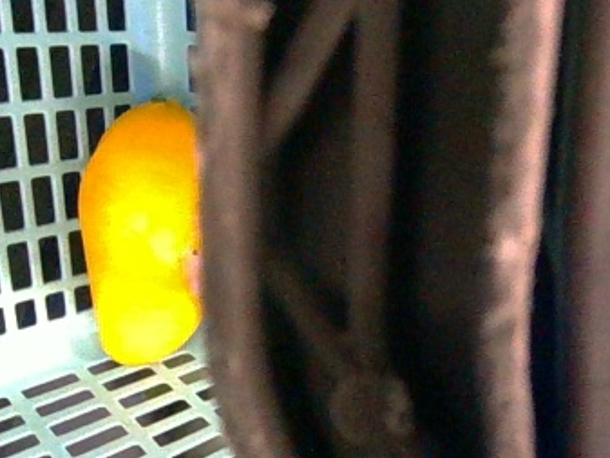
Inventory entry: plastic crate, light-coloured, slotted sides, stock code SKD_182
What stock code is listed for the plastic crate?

SKD_182

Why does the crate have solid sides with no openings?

It doesn't; its sides are slotted.

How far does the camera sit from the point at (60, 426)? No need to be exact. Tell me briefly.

About 30 cm from the camera.

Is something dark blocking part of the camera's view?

Yes, a large dark structure covers much of the view.

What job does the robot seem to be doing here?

Possibly picking or placing a yellow-orange object

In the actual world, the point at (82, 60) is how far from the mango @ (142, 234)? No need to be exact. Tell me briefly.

Around 8 cm.

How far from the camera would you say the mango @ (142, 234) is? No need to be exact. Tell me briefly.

Roughly 28 cm from the viewpoint.

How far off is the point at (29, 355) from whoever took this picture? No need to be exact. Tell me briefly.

About 32 cm.

